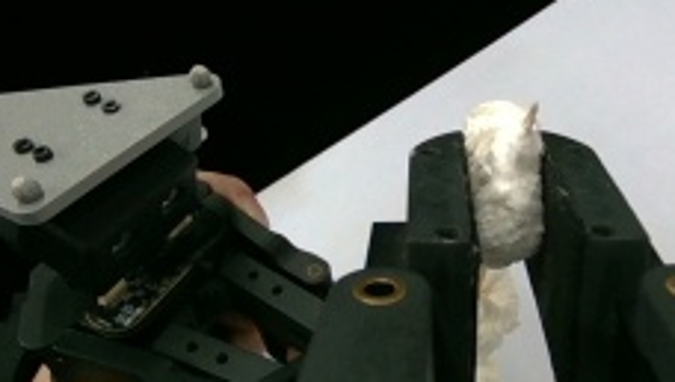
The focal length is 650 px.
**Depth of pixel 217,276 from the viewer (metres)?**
0.21 metres

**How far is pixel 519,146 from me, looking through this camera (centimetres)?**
10 centimetres

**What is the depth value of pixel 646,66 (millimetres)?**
340 millimetres

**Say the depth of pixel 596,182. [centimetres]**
9 centimetres

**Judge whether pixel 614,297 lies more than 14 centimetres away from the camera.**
no

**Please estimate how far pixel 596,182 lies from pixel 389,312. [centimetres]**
4 centimetres

